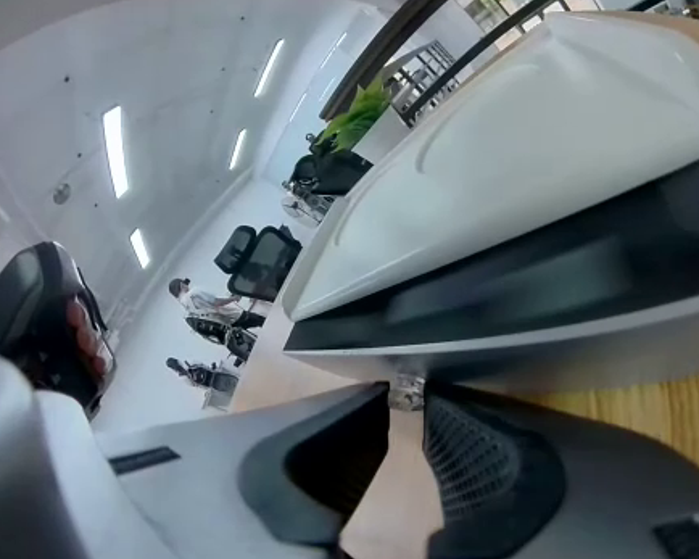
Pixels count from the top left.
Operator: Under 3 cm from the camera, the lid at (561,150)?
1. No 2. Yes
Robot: 1.
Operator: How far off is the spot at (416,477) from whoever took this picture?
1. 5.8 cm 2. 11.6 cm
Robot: 2.
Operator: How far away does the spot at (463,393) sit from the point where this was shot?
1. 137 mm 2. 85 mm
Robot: 2.
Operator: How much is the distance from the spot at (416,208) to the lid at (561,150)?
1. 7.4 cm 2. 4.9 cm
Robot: 1.
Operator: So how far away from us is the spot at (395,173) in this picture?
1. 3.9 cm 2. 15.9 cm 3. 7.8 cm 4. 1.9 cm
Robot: 2.
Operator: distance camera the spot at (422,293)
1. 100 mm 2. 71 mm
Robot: 1.
